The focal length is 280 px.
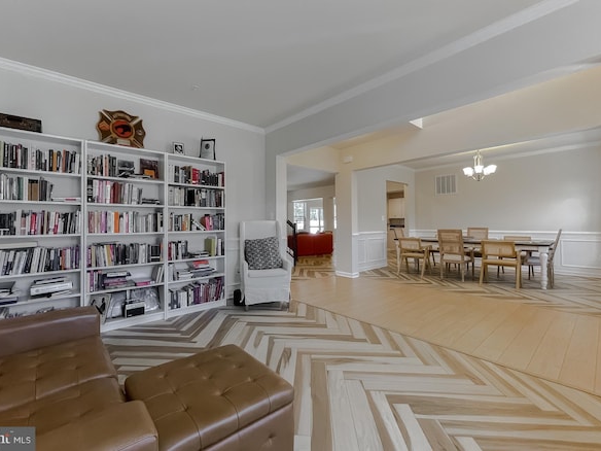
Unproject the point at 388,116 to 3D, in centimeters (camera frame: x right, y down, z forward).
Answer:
(88, -110, 288)

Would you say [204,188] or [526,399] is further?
[204,188]

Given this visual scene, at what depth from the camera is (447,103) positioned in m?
2.53

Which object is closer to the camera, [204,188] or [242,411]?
[242,411]

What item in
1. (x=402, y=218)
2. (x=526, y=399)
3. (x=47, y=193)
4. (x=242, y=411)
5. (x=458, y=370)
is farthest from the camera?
(x=402, y=218)

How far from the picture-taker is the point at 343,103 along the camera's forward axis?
3.31 metres

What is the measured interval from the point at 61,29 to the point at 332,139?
2680 millimetres

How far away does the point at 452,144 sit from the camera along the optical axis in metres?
4.30

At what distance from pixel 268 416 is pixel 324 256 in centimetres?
757

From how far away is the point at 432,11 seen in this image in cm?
206

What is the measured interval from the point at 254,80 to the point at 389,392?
2993 millimetres

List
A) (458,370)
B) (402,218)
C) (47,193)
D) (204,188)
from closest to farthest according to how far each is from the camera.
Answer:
(458,370)
(47,193)
(204,188)
(402,218)

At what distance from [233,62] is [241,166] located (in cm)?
169

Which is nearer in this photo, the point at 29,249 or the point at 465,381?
the point at 465,381

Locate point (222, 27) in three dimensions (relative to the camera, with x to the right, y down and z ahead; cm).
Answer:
(-60, -152, 215)

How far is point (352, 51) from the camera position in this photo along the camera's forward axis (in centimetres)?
250

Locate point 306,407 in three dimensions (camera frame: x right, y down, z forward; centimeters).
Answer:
(3, 106, 165)

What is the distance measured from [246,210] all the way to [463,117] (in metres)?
3.45

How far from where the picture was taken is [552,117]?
360 centimetres

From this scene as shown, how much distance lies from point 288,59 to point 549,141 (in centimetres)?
556

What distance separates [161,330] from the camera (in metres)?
2.80

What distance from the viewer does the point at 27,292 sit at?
2.49 m

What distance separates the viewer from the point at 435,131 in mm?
4486
